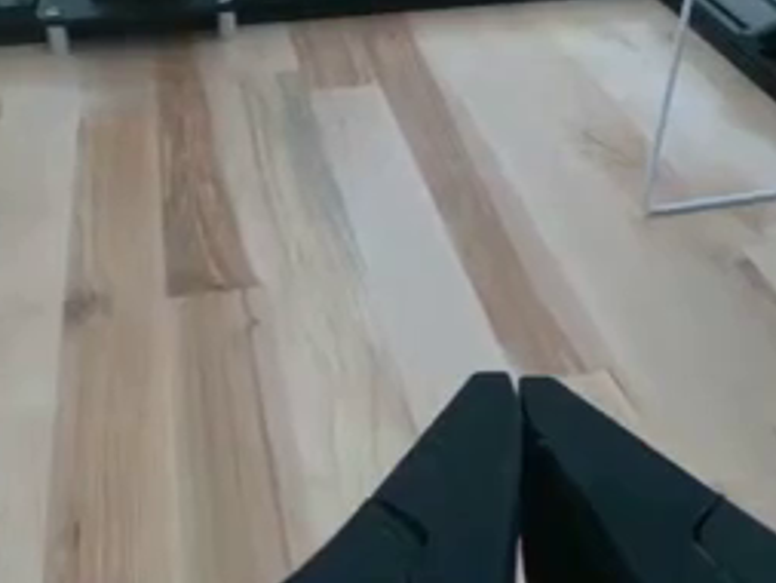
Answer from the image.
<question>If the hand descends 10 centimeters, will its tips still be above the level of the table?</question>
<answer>Yes</answer>
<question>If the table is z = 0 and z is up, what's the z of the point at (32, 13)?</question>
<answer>1.8 centimeters</answer>
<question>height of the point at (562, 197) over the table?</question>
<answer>0.0 centimeters</answer>
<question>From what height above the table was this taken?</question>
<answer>27.3 centimeters</answer>
